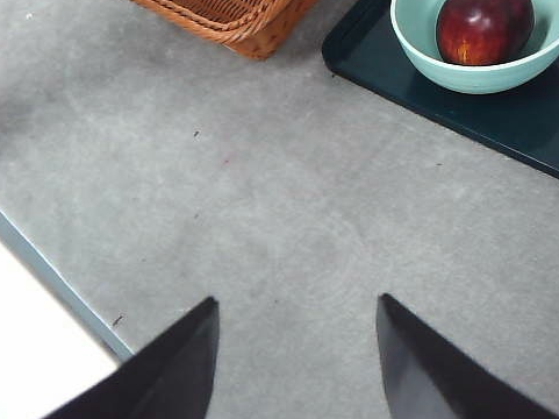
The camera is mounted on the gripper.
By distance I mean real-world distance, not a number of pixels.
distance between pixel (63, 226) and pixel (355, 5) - 305 mm
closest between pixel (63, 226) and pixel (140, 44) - pixel (63, 226)
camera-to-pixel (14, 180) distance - 477 mm
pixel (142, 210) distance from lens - 418 mm
